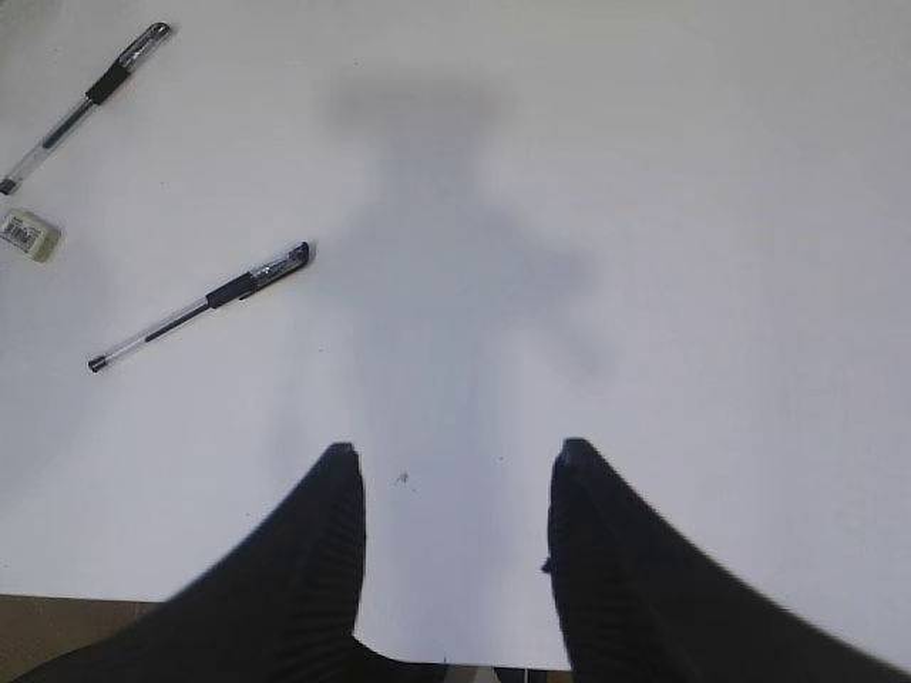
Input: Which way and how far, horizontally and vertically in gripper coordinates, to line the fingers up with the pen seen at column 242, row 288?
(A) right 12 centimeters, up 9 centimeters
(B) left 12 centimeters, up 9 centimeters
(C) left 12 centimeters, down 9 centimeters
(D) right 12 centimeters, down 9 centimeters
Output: (C)
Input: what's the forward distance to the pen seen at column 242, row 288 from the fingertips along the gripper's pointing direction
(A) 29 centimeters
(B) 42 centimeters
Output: (A)
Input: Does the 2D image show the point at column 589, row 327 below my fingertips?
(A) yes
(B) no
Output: (B)
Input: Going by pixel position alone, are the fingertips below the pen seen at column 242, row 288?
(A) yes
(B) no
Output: (A)
